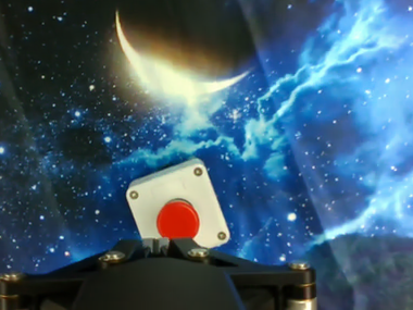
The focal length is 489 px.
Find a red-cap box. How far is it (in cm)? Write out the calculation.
Pixel: (177, 203)
Edge pixels: (138, 227), (217, 198)
Size in pixels = sqrt((217 - 138)^2 + (227 - 198)^2) = 84 px
Physical size: about 7.1 cm
Depth = focal length * physical size / size in pixels = 489 * 7.1 / 84 = 41.3 cm
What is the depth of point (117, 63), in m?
0.474
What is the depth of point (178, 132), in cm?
47.7
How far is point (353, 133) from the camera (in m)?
0.473
